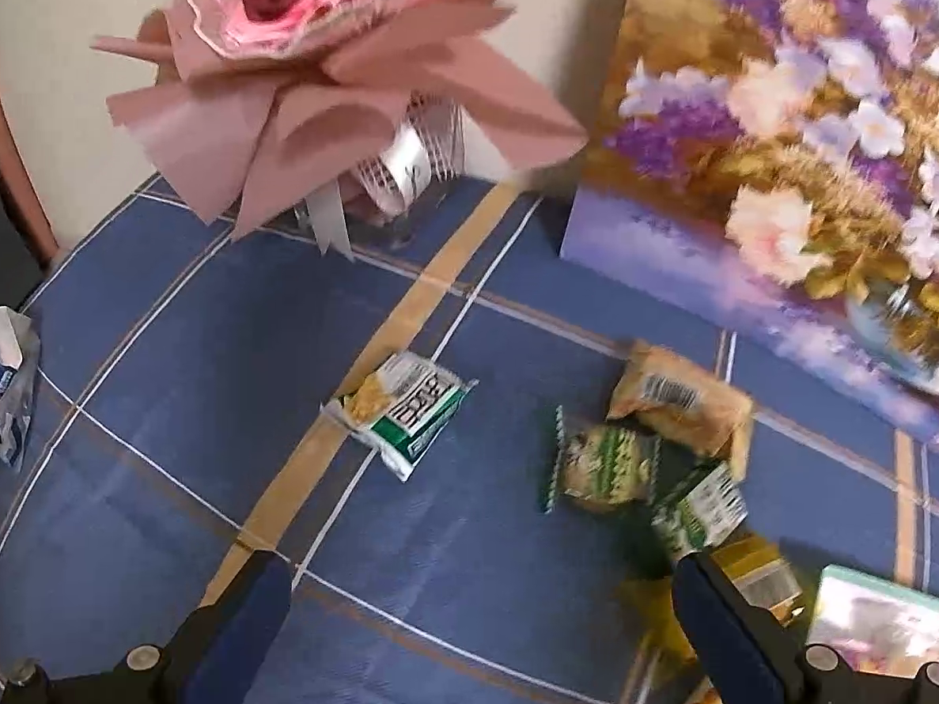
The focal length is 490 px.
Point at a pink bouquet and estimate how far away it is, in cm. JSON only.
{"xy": [306, 35], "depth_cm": 15.9}
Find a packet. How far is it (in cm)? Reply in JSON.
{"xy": [399, 410], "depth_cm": 26.9}
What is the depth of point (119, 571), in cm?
23.1
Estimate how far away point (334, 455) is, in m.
0.283
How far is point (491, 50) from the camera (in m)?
0.229
